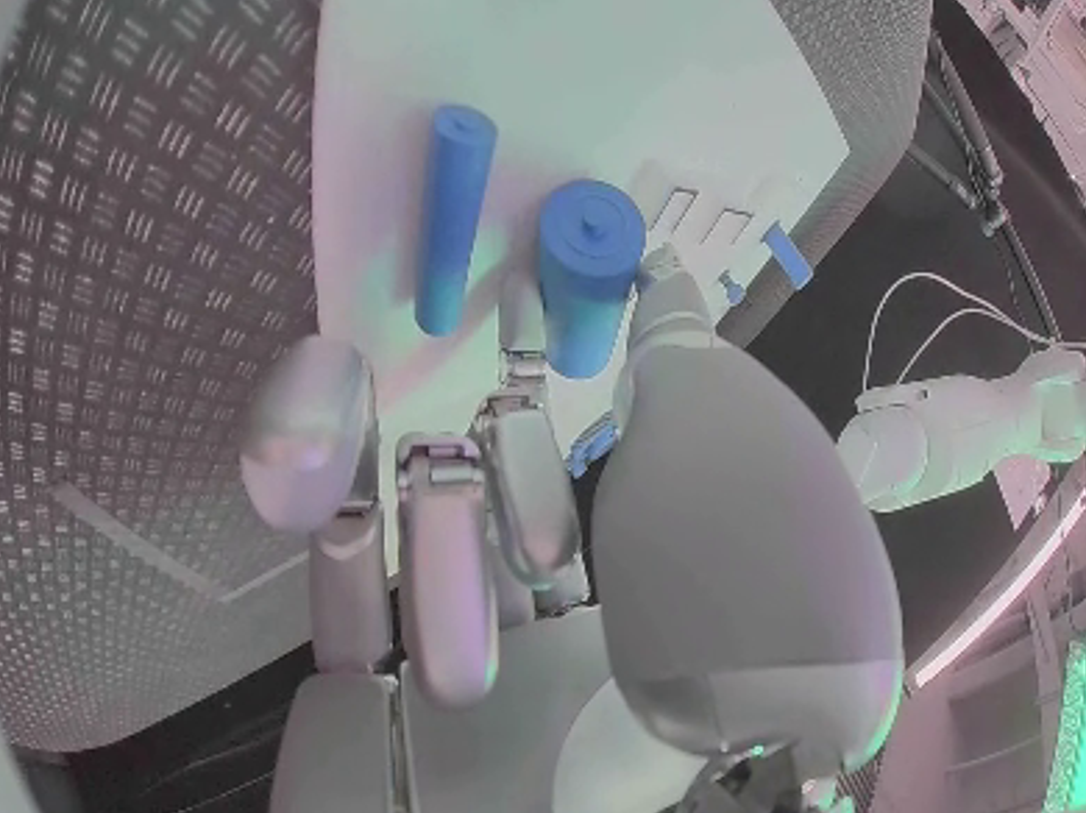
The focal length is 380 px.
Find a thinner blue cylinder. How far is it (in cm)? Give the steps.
Pixel: (455, 218)
Endpoints: (427, 332), (468, 107)
Size in pixels = √((468 − 427)² + (332 − 107)²) = 229 px
Real size ≈ 4.8 cm
Distance = focal length × real size ÷ size in pixels = 380 × 4.8 ÷ 229 = 8.0 cm
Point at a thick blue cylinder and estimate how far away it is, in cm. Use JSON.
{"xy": [591, 274], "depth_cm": 10.9}
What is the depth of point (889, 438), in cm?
30.5
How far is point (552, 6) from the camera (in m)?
0.066
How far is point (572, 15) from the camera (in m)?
0.070
